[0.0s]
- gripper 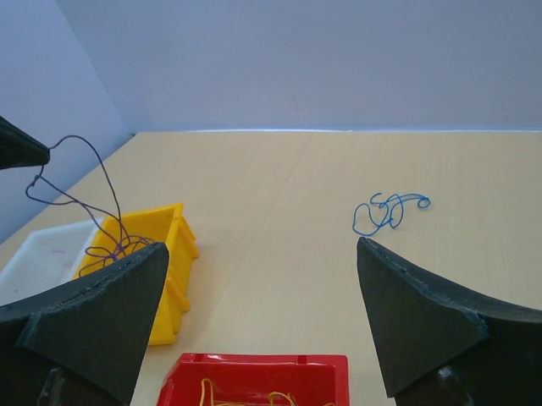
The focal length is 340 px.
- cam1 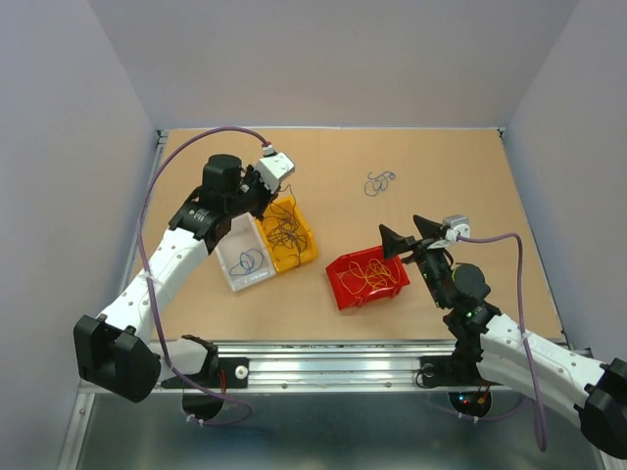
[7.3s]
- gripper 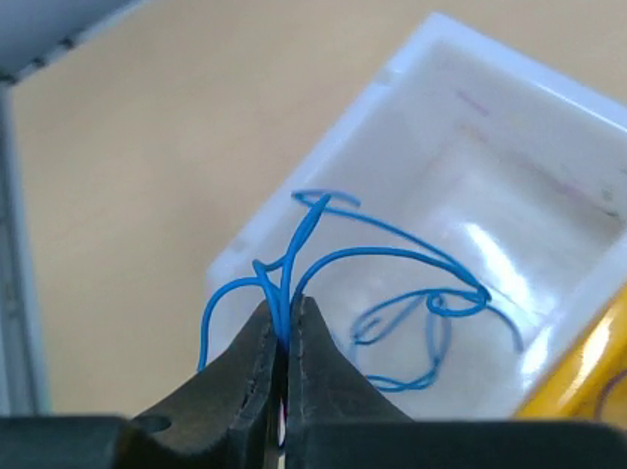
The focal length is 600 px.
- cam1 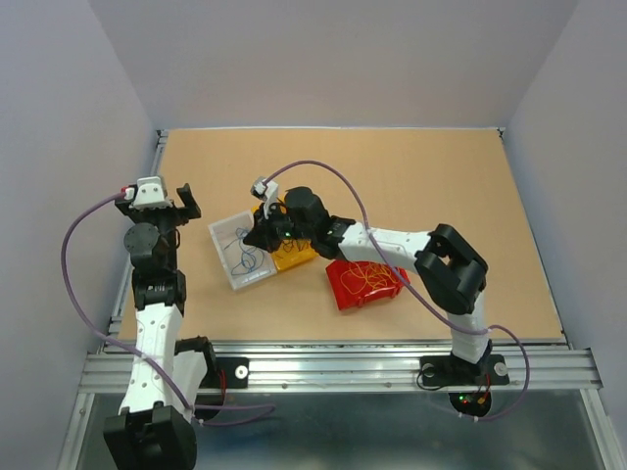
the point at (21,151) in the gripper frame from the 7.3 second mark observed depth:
42.7 cm
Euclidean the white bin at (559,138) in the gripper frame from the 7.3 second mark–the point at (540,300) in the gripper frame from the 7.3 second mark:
7.3 cm
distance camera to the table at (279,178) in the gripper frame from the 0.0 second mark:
59.2 cm
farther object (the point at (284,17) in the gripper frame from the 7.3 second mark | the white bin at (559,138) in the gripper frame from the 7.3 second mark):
The point at (284,17) in the gripper frame from the 7.3 second mark
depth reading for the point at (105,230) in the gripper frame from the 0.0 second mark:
45.6 cm
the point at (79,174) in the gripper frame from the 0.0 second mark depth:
80.9 cm
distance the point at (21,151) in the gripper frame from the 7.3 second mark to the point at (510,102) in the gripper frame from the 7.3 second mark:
34.7 cm
